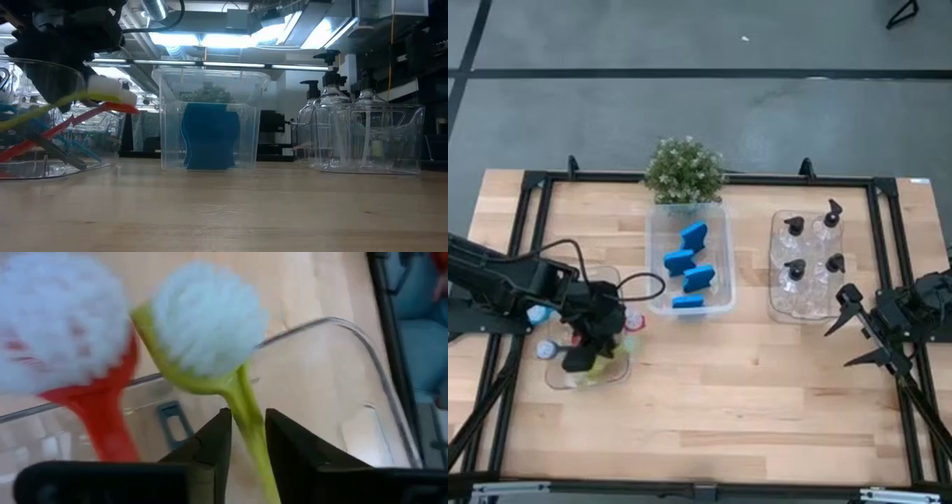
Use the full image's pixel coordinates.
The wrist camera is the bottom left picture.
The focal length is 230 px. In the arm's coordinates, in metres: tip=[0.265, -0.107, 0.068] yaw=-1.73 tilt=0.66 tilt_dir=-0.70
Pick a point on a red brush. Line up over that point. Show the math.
Red brush: at (98, 406)
Where the gripper would land: (246, 419)
Offset right in the image ~ -0.062 m
Offset up in the image ~ 0.004 m
Image right, in the arm's axes = (cos(yaw), sin(yaw)) = (cos(-1.73), sin(-1.73)) = (-0.159, -0.987)
Image up, in the arm's axes = (-sin(yaw), cos(yaw)) = (0.987, -0.159)
Move = offset right * image right + offset up * image up = -0.062 * (-0.159, -0.987) + 0.004 * (0.987, -0.159) = (0.014, 0.061) m
Goal = tip + move = (0.265, -0.107) + (0.014, 0.061) = (0.279, -0.046) m
Length of the move = sqrt(0.014**2 + 0.061**2) = 0.063 m
Lined up already (within 0.02 m)? 0.063 >= 0.02, so no
